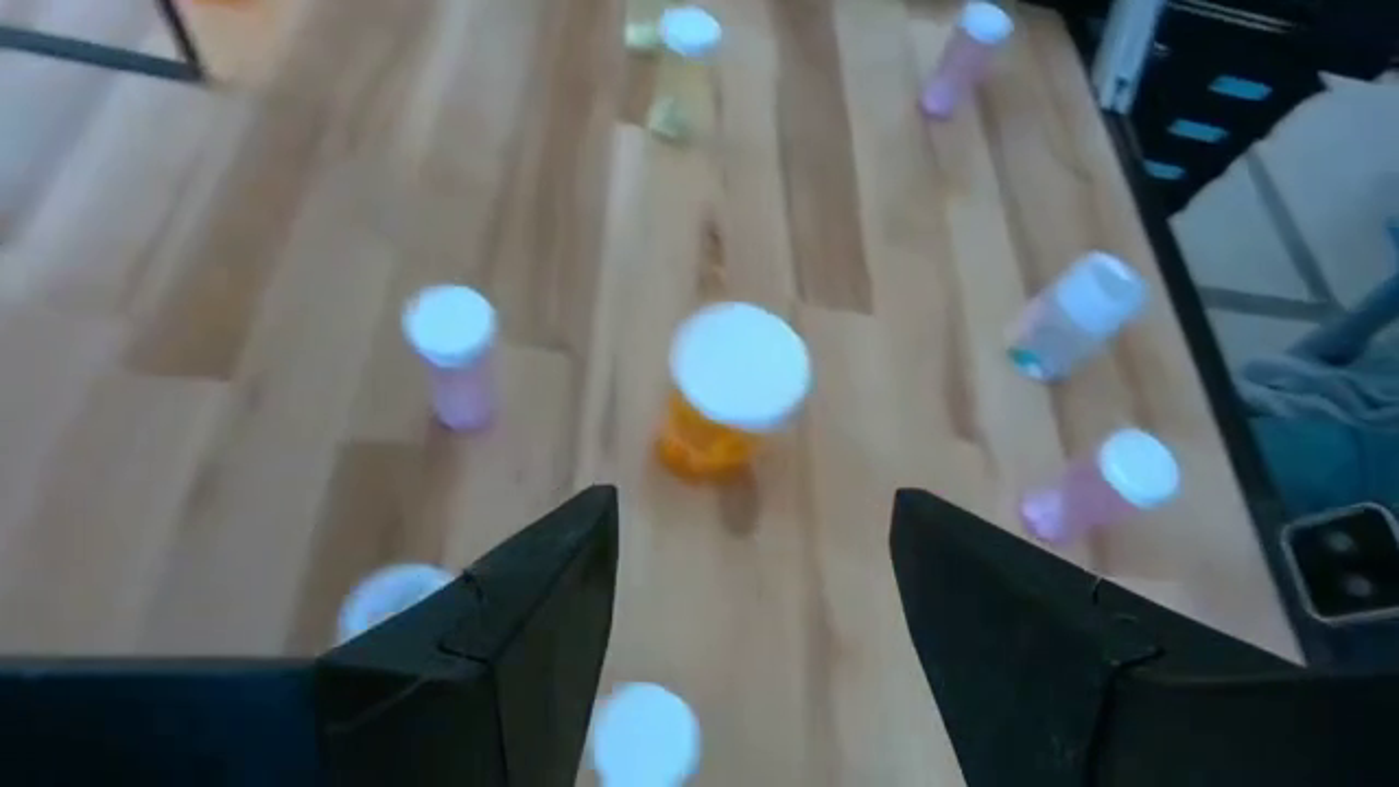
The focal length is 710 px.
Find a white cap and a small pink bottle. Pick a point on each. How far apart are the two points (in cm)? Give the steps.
White cap: pixel (739, 361), depth ≈ 23.3 cm
Small pink bottle: pixel (449, 315), depth ≈ 22.4 cm
Gap in the image plane ≈ 9.4 cm
Depth gap = 23.3 − 22.4 = 0.9 cm
Straight-line distance = √(gap in the image plane² + depth gap²) = √(9.4² + 0.9²) = 9.4 cm
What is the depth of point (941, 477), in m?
0.306
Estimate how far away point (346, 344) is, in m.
0.277
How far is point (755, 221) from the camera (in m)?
0.352
